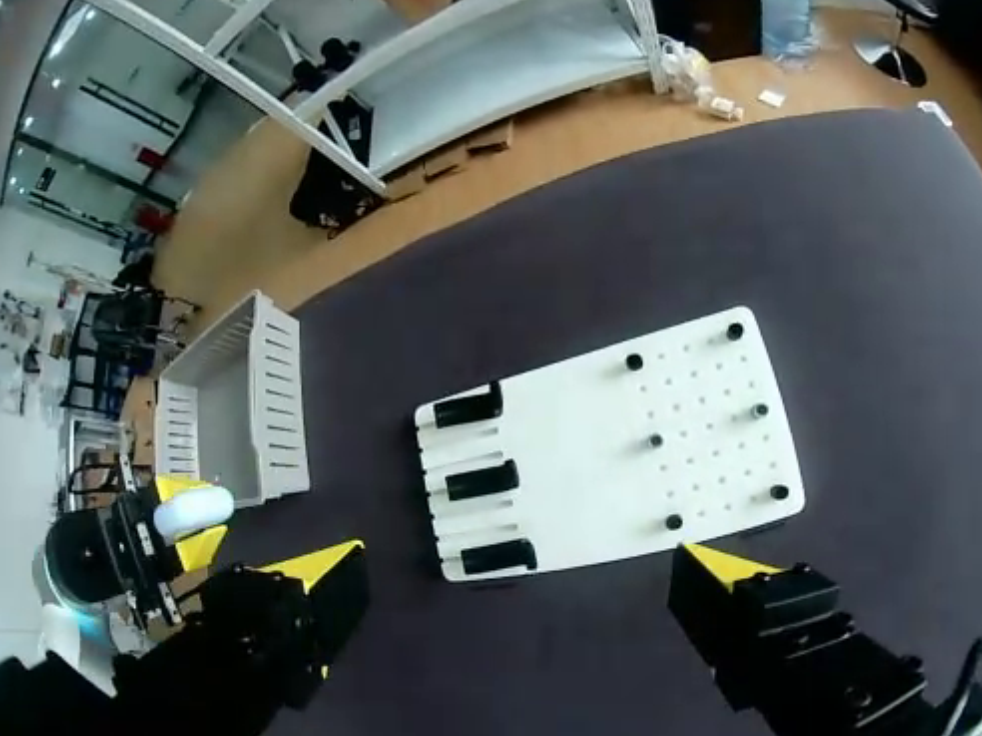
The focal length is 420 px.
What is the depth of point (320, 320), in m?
0.455
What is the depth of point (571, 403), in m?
0.326
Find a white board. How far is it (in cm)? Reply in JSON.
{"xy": [599, 495], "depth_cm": 30.9}
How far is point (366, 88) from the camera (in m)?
1.347
